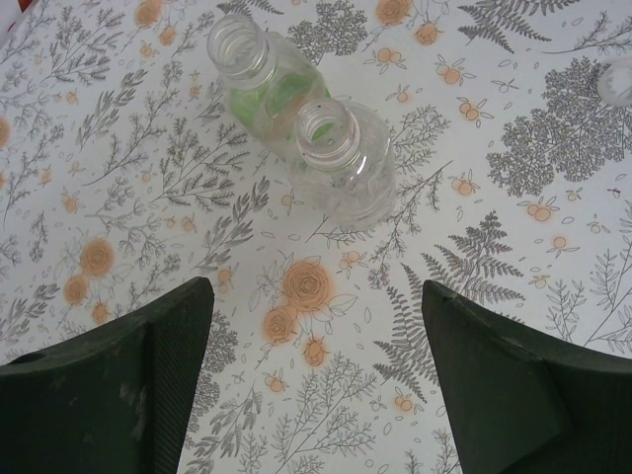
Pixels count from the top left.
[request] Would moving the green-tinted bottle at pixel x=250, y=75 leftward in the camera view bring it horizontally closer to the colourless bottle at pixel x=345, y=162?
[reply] no
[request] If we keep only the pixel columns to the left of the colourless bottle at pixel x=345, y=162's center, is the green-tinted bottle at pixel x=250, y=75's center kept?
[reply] yes
